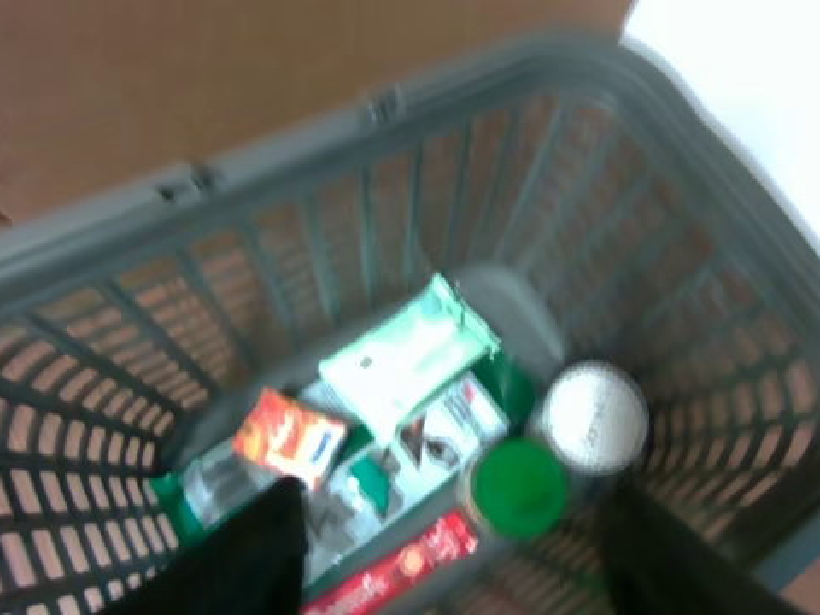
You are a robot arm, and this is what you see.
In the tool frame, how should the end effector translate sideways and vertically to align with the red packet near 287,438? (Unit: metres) Left by 0.126 metres and down by 0.203 metres.
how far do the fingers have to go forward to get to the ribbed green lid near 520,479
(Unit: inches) 9.0 inches.
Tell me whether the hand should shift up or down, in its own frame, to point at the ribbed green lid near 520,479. Down.
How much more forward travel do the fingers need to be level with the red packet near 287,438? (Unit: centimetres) 26.5 centimetres.
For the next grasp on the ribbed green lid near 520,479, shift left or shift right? Right.
